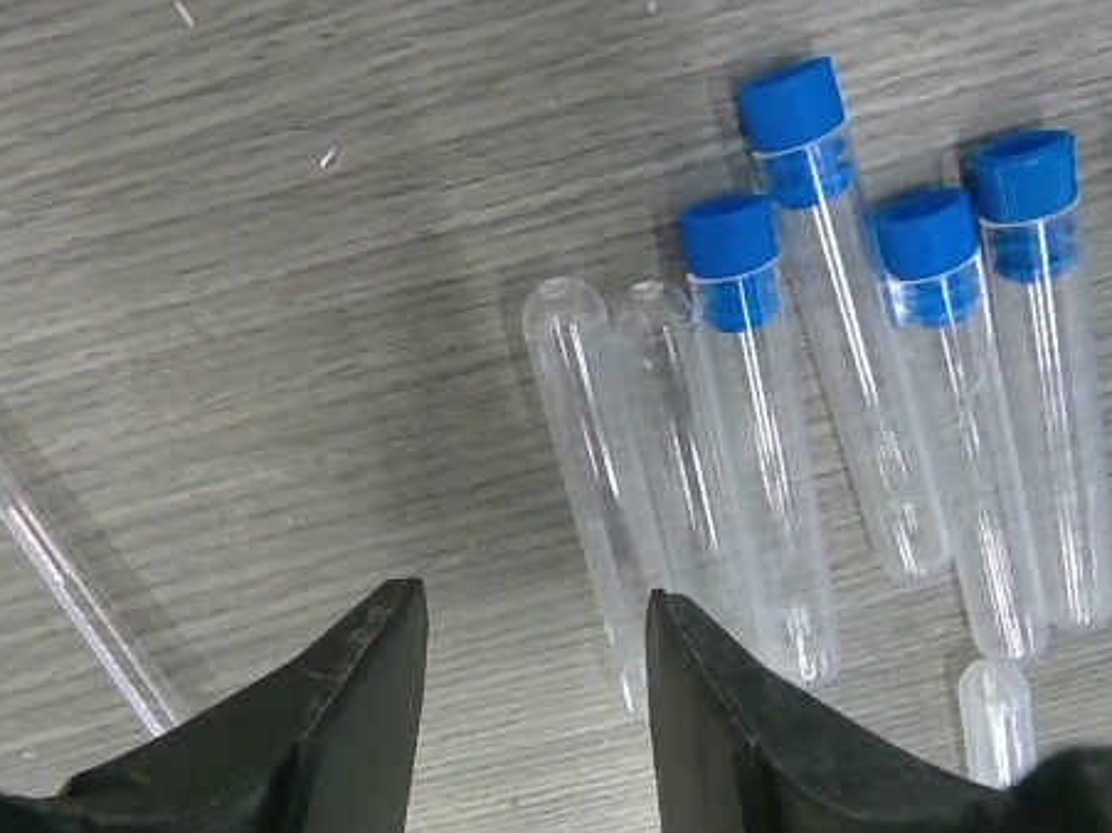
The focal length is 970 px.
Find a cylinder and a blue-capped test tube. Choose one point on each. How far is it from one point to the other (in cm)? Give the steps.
Cylinder: at (1024, 171), depth ≈ 12.9 cm
Blue-capped test tube: at (795, 114), depth ≈ 12.6 cm
Gap in the image plane ≈ 3.2 cm
Depth gap = 12.9 - 12.6 = 0.3 cm
Distance = √(gap in the image plane² + depth gap²) = √(3.2² + 0.3²) = 3.2 cm
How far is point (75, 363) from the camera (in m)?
0.143
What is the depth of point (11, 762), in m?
0.174
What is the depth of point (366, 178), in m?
0.135
